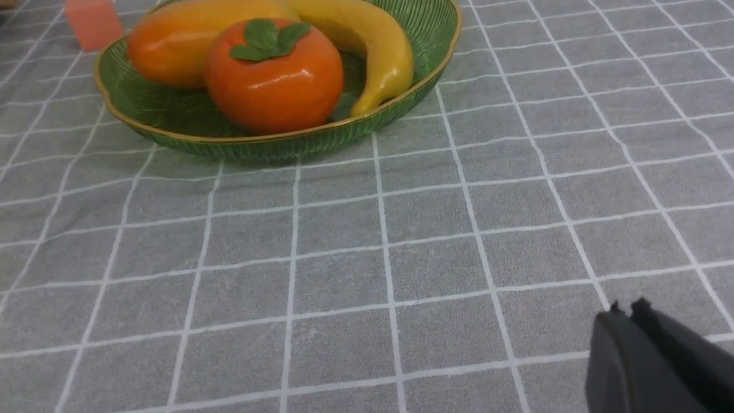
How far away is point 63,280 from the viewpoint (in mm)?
315

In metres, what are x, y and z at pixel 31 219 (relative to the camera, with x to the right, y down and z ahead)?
(-0.194, 0.007, 0.356)

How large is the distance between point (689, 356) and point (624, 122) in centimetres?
30.0

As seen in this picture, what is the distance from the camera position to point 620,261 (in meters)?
0.278

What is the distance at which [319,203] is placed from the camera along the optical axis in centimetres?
33.6

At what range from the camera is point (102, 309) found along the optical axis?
0.975 ft

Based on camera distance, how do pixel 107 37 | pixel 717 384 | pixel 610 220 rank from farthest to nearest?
pixel 107 37, pixel 610 220, pixel 717 384

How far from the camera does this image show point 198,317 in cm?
28.5

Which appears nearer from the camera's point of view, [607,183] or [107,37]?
[607,183]

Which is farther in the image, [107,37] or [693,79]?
[107,37]

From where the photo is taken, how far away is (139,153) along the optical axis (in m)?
0.394

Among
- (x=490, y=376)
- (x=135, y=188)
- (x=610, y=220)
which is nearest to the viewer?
(x=490, y=376)

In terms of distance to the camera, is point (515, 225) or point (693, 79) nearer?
point (515, 225)

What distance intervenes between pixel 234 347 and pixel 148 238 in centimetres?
9.6

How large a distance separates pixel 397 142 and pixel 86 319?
0.196 metres

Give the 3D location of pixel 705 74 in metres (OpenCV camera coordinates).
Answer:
(0.224, -0.088, 0.386)

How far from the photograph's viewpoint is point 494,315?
0.264m

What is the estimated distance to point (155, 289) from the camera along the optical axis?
302mm

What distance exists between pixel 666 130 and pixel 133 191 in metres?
0.320

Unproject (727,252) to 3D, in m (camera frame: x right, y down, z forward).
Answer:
(0.170, 0.022, 0.274)

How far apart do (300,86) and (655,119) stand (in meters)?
0.216

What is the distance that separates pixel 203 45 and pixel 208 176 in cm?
9.7

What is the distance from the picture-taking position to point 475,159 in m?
0.350
